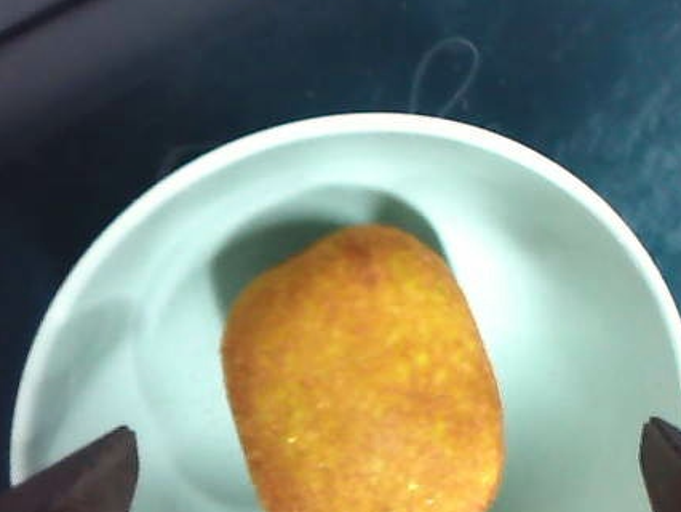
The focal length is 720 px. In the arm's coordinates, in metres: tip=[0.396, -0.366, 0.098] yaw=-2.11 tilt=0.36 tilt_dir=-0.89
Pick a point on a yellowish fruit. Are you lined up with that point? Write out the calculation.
Yellowish fruit: at (360, 396)
Going straight down, the gripper lands at: (385, 417)
Offset right in the picture ~ -0.005 m
Offset up in the picture ~ 0.005 m
Picture right, in the arm's axes = (cos(yaw), sin(yaw)) = (cos(-2.11), sin(-2.11)) = (-0.513, -0.858)
Picture up, in the arm's axes = (-sin(yaw), cos(yaw)) = (0.858, -0.513)
Move = offset right * picture right + offset up * picture up = -0.005 * (-0.513, -0.858) + 0.005 * (0.858, -0.513) = (0.007, 0.002) m
New position = tip + move = (0.396, -0.366) + (0.007, 0.002) = (0.403, -0.364) m
Length of the move = sqrt(0.007**2 + 0.002**2) = 0.007 m
Lined up (within 0.02 m)? 0.007 < 0.02, so yes
